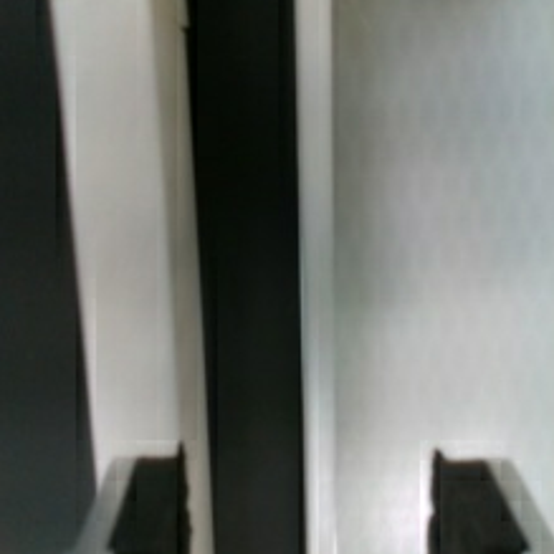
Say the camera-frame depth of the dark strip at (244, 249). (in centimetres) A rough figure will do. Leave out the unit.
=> 11
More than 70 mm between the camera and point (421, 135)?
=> yes
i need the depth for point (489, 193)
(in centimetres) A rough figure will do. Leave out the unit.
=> 11
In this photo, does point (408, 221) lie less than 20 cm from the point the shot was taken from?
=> yes
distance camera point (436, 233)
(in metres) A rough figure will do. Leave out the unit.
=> 0.11
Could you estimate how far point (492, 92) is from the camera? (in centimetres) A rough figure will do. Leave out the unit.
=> 10
